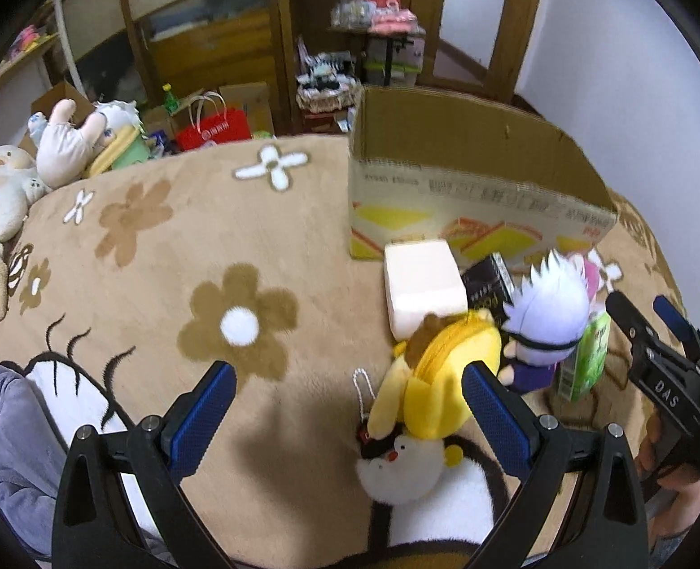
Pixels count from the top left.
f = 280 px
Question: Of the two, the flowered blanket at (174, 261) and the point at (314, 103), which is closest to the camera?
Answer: the flowered blanket at (174, 261)

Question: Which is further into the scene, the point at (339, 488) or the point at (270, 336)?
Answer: the point at (270, 336)

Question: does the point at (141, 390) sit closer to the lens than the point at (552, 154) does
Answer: yes

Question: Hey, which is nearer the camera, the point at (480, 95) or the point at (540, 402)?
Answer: the point at (540, 402)

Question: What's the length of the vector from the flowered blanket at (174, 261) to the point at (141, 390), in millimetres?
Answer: 138 mm

